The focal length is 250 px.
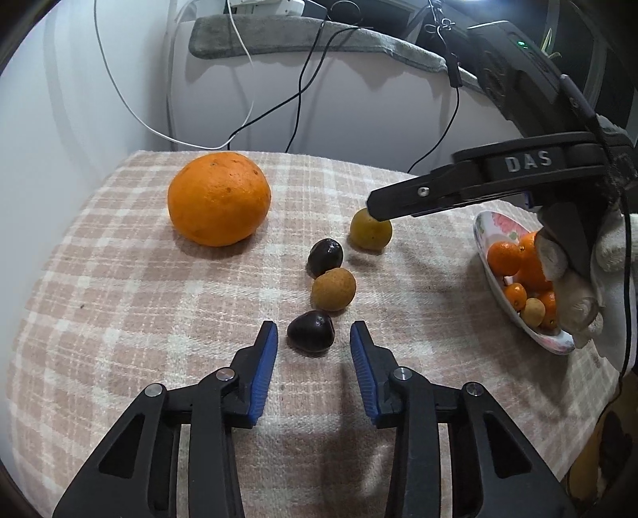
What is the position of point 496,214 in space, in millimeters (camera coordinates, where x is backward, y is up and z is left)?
(-221, 58, -209)

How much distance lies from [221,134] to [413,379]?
463 mm

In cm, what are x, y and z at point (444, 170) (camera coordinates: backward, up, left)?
(-10.1, 4.6, -6.3)

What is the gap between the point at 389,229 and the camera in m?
0.179

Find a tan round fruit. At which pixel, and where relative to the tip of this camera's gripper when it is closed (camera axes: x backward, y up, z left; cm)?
(333,289), offset (-0.7, 2.1, -1.1)

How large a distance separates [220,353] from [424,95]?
488mm

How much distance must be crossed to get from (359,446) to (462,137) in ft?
1.806

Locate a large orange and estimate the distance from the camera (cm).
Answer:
[218, 197], 13.1 cm

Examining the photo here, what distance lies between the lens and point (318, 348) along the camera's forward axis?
122 millimetres

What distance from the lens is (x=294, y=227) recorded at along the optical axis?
192 millimetres

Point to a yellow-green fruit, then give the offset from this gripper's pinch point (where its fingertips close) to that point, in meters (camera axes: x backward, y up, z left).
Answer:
(369, 230), offset (-0.043, 0.060, -0.040)

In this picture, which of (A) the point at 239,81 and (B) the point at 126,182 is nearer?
(B) the point at 126,182

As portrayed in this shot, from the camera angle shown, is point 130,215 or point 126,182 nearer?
point 130,215

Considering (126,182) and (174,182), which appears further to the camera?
(126,182)

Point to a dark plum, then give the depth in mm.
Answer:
(311, 331), 119 mm

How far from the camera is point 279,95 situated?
33.9 cm

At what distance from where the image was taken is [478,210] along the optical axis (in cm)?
28.6

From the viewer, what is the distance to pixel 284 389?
111 mm

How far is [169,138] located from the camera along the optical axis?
336 millimetres

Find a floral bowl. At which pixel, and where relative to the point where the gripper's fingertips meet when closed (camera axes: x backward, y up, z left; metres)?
(484, 231), offset (-0.074, 0.069, -0.173)

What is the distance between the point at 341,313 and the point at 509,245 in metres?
0.174

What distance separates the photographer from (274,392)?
10.9 centimetres
